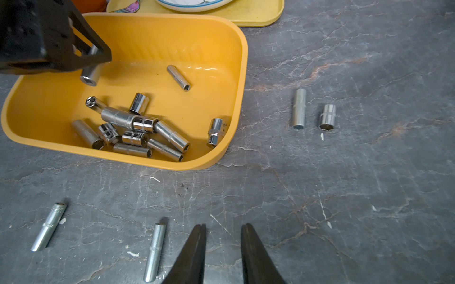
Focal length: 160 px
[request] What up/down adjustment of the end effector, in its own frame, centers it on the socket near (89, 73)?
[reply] up: 73 millimeters
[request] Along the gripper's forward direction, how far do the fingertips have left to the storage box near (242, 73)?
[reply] 97 millimeters
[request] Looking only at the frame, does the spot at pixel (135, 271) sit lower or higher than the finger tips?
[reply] lower
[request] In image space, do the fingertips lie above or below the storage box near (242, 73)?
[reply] below
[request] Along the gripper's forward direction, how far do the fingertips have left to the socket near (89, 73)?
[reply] 123 millimeters
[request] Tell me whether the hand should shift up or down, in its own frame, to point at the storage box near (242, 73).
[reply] up
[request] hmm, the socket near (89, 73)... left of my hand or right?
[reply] left
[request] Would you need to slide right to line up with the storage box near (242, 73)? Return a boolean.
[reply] true
